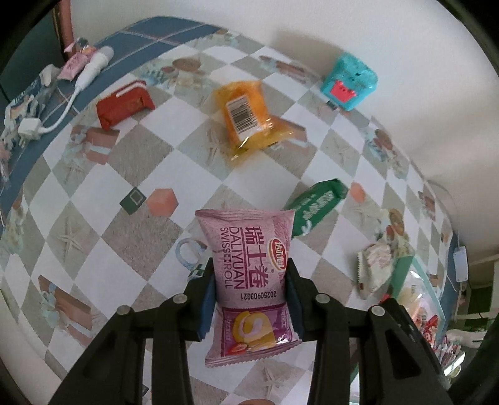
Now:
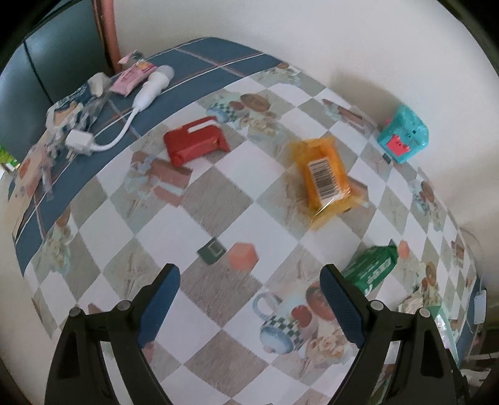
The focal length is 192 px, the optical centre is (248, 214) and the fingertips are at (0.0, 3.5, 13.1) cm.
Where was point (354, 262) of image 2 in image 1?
[291, 202]
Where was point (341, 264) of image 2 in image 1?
[275, 204]
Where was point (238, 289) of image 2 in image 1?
[159, 236]
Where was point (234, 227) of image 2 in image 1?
[154, 174]
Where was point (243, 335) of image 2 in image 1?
[169, 289]
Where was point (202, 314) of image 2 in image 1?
[128, 268]
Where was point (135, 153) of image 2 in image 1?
[74, 127]
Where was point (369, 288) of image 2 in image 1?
[307, 224]
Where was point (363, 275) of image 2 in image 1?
[297, 209]
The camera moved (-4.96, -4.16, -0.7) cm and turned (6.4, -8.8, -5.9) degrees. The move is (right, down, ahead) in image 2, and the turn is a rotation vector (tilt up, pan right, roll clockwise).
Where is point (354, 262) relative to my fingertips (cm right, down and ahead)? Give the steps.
Match in image 1: (291, 202)
Lens distortion: too large to triangulate
Depth by eye ≈ 19.7 cm
Right of the camera ≈ 12.5 cm
Down from the camera ≈ 5.7 cm
From the fingertips = (right, down, depth) - fingertips = (12.5, 5.7, 19.7) - (0.0, 3.5, 13.1) = (12.5, 2.2, 6.6) cm
Between the fingers? no
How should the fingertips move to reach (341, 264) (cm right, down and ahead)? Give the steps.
Match in image 1: (275, 204)
Lens distortion: too large to triangulate
Depth by eye ≈ 20.0 cm
Right of the camera ≈ 10.8 cm
Down from the camera ≈ 5.8 cm
From the fingertips = (right, down, depth) - fingertips = (10.8, 5.8, 20.0) - (0.0, 3.5, 13.1) = (10.8, 2.3, 6.9) cm
Between the fingers? no
